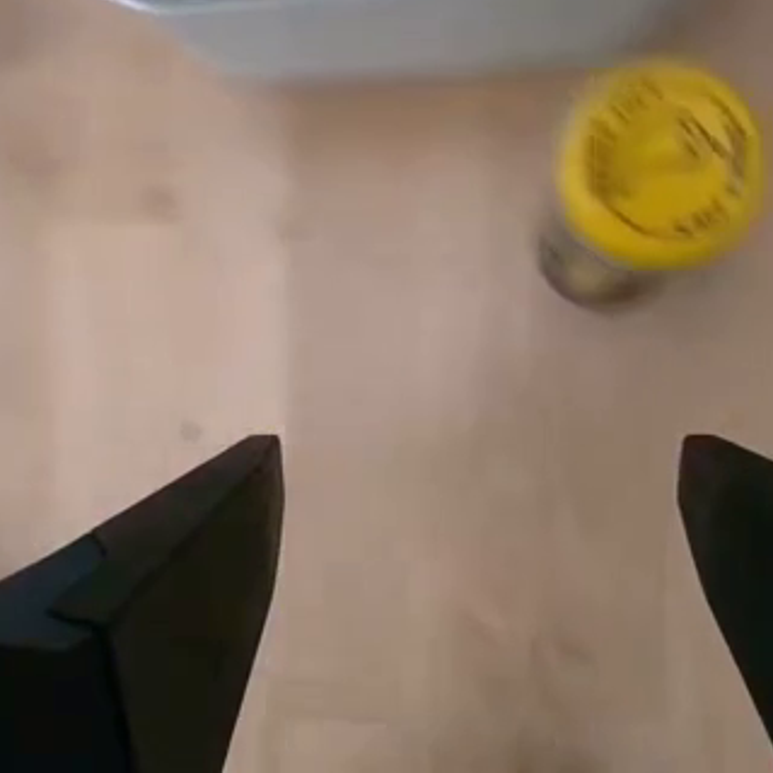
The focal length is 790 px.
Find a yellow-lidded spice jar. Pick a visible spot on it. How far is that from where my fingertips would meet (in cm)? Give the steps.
Where the fingertips would meet: at (480, 483), depth ≈ 11.0 cm
Yellow-lidded spice jar: at (660, 172), depth ≈ 18.4 cm
Ahead = object depth − fingertip depth = 18.4 − 11.0 = 7.4 cm
Right of the fingertips ≈ 5.0 cm
Down from the fingertips ≈ -6.0 cm
Total distance = √(ahead² + right² + down²) = √(7.4² + 5.0² + (-6.0)²) = 10.8 cm
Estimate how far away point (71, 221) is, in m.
0.311
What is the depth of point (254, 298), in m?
0.301
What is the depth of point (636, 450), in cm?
28.4
